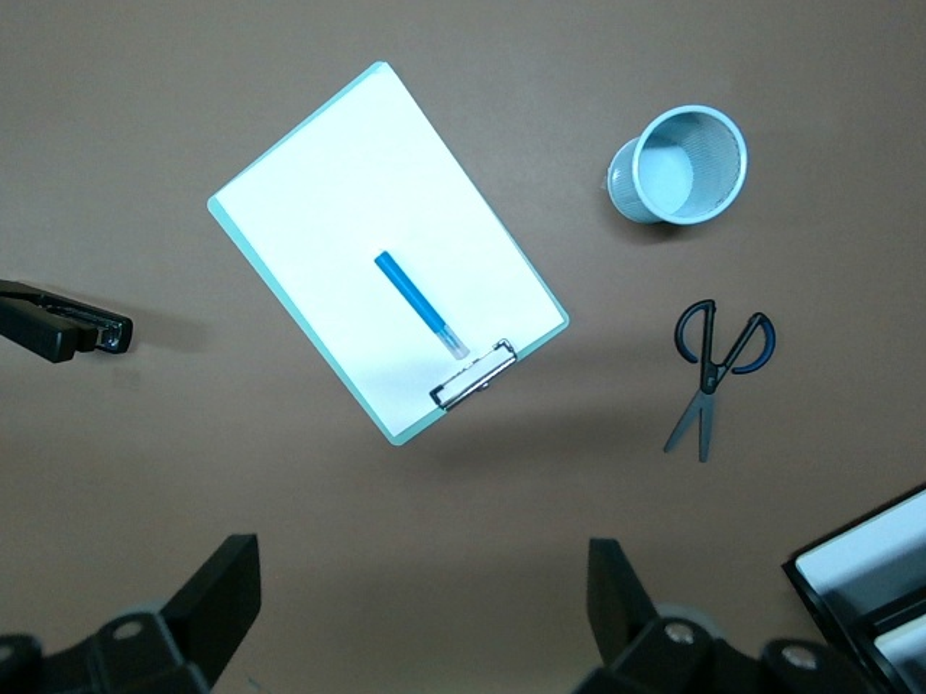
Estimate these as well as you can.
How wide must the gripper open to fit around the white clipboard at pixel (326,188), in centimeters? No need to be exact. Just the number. 30
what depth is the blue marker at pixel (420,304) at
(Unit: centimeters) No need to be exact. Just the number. 54
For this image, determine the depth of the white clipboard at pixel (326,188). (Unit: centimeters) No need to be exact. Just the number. 54
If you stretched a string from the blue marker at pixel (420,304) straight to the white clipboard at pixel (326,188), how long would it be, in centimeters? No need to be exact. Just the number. 14
